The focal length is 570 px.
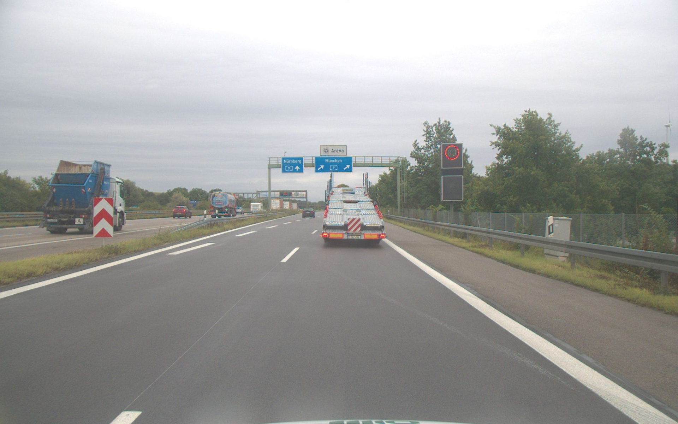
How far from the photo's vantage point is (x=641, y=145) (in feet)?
190

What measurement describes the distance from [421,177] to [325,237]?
47.1 metres

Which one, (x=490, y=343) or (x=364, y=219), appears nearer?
(x=490, y=343)

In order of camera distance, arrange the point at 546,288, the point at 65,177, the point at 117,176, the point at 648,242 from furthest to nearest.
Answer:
the point at 65,177
the point at 117,176
the point at 648,242
the point at 546,288

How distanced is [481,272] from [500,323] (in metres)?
6.51

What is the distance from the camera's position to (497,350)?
6391 mm

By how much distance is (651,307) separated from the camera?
9416 mm

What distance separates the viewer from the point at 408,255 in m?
19.1

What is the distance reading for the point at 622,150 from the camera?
62.9m

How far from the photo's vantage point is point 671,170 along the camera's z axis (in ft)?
212

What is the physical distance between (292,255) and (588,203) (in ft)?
118

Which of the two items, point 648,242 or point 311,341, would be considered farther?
point 648,242

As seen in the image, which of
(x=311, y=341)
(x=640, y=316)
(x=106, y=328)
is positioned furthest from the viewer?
(x=640, y=316)

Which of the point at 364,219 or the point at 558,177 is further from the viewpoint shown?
the point at 558,177

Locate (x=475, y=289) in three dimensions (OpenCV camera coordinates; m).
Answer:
(2.56, 1.52, 11.15)

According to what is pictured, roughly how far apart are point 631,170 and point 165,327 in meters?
62.3

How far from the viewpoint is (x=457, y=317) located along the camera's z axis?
8.25 m

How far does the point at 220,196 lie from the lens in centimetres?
7591

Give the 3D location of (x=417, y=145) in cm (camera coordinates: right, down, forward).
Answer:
(881, -725, 6912)

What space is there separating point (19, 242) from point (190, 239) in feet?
22.8

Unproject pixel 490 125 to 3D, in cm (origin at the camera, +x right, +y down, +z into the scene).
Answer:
(1282, -691, 5005)

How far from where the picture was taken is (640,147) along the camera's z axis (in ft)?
192

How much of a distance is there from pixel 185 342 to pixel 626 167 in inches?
2531
